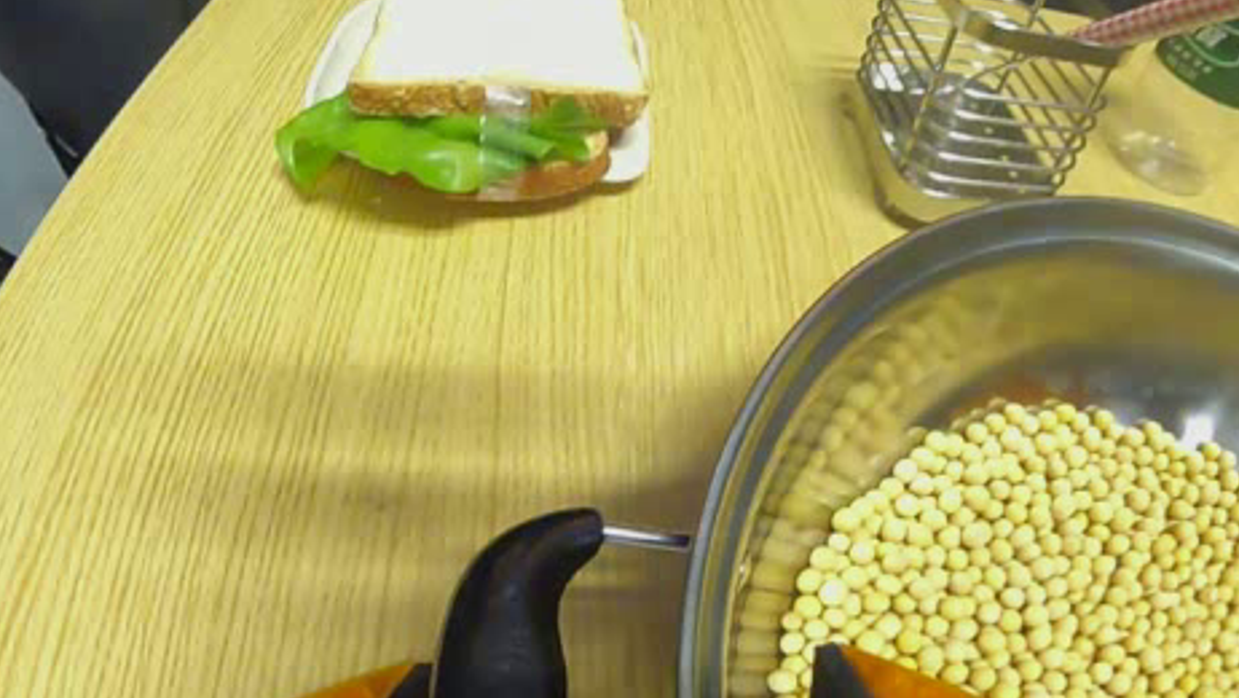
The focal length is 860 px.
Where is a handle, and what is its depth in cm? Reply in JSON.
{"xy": [502, 664], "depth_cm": 12.9}
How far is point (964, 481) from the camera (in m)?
0.215
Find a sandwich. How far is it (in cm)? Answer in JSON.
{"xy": [492, 100], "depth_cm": 26.5}
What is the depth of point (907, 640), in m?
0.180
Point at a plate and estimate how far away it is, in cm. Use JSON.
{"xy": [634, 167], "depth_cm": 30.2}
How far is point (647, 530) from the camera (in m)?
0.204
